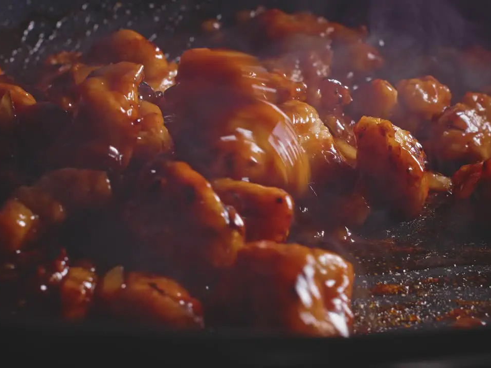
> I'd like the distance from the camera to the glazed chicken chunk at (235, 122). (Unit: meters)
0.222 m.
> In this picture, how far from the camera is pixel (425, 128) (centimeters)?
29.9 cm.
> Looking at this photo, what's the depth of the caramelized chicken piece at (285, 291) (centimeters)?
19.2 cm.
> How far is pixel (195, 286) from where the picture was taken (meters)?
0.207 m.
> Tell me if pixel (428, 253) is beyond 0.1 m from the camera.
Yes.
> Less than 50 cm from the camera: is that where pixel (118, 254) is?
Yes.
